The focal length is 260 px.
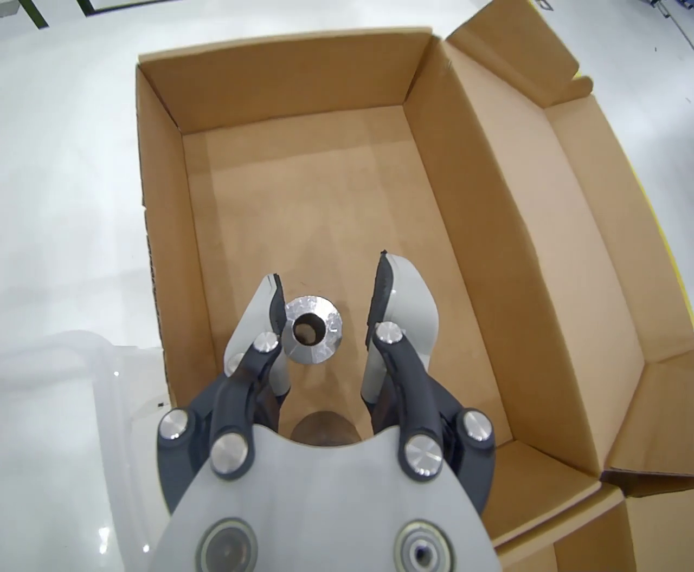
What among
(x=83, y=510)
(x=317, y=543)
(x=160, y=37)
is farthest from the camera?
(x=160, y=37)

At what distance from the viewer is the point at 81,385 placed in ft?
0.552

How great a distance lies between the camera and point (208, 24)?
24.3 centimetres

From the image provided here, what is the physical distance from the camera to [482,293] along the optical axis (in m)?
0.193

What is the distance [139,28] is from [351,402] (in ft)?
1.315

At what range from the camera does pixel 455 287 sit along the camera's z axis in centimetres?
20.8

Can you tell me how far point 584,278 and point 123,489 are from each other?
0.936 ft

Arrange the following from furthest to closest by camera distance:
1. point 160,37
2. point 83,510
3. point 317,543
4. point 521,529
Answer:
point 160,37, point 83,510, point 521,529, point 317,543

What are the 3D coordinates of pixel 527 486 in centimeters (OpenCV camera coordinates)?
(11.3, 12.8, 14.1)

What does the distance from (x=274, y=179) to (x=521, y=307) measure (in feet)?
0.672

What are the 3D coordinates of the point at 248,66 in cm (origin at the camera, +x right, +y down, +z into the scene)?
(-6.3, -14.4, 17.3)

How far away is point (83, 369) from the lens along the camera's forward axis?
0.558 feet

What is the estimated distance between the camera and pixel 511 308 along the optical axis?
0.559ft

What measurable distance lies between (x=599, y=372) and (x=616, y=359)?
0.142 feet

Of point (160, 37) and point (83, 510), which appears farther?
point (160, 37)

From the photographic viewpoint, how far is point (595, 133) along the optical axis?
26.1 cm

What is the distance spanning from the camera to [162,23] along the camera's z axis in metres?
0.239

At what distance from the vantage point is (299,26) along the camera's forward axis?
9.99 inches

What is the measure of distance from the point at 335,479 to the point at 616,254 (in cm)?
35.2

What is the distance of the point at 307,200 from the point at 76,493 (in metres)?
0.267

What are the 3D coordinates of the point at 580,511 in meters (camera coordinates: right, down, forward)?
(0.132, 0.130, 0.120)

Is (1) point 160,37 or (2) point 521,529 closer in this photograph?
(2) point 521,529

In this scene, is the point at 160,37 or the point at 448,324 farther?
the point at 160,37
